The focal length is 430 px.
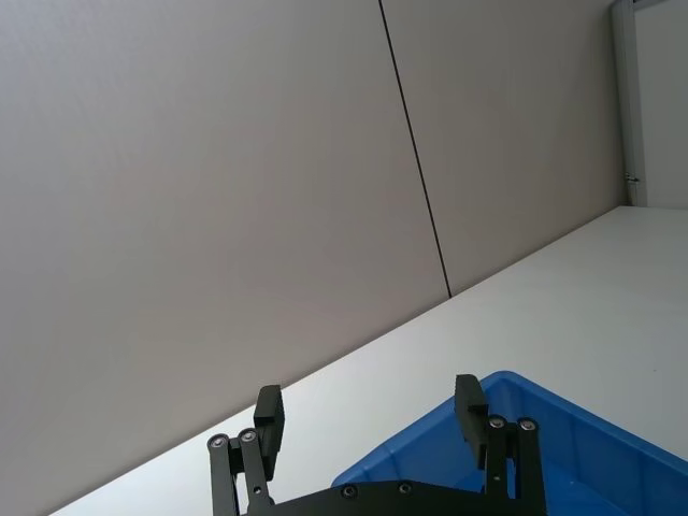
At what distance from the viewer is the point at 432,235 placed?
622 millimetres

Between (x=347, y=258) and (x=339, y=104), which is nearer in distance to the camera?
(x=339, y=104)

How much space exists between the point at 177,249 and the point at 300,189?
159mm

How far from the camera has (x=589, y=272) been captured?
606 millimetres

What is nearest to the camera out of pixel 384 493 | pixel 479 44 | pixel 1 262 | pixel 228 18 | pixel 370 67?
pixel 384 493

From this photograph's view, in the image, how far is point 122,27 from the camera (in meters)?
0.415

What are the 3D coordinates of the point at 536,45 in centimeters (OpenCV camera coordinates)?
(29.4, -31.7, 64.5)

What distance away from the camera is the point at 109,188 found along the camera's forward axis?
1.408 ft

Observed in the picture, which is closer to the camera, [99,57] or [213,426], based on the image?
[99,57]

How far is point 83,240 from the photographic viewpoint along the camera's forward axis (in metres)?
0.424

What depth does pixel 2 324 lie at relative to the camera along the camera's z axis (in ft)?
1.317

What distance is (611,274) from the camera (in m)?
0.584

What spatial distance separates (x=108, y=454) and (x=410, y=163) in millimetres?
508

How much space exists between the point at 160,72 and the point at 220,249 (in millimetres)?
197

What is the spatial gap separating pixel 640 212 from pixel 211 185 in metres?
0.725

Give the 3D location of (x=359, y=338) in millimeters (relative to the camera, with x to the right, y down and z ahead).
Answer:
(19, 121, 595)

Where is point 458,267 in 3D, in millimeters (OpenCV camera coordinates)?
(174, 24, 654)

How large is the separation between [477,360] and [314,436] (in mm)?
204

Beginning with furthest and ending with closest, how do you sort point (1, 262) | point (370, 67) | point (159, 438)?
point (370, 67) → point (159, 438) → point (1, 262)

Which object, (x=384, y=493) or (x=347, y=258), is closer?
(x=384, y=493)

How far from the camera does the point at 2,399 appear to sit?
41.1 cm

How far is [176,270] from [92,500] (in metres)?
0.259

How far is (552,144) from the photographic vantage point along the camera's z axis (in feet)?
2.282
